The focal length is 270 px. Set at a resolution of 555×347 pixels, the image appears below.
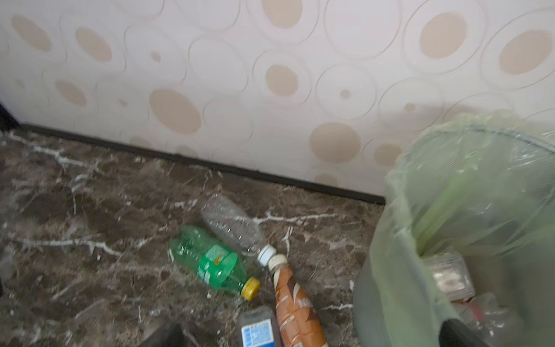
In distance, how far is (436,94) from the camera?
399 mm

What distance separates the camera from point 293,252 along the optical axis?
494 mm

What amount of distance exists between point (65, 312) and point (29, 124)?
48.9 cm

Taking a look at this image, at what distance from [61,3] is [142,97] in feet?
0.540

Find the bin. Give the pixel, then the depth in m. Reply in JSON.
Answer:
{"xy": [547, 245], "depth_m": 0.283}

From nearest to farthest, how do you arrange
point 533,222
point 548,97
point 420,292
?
point 420,292
point 533,222
point 548,97

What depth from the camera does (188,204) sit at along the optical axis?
0.563 m

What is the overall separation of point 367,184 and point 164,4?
0.481m

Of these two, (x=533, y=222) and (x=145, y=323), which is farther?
(x=145, y=323)

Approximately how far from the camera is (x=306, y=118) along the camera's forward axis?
1.671ft

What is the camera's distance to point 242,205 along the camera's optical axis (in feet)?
1.836

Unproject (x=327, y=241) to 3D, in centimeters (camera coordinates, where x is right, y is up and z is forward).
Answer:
(10.0, -12.5, 50.6)

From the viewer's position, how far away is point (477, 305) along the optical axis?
33.8 centimetres

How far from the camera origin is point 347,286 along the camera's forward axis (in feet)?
1.487

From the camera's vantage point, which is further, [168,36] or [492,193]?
[168,36]

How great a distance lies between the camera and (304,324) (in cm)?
36.5

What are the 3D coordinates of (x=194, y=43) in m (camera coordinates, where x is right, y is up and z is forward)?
(-0.130, 0.198, 0.461)

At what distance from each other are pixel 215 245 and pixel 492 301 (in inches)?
16.71
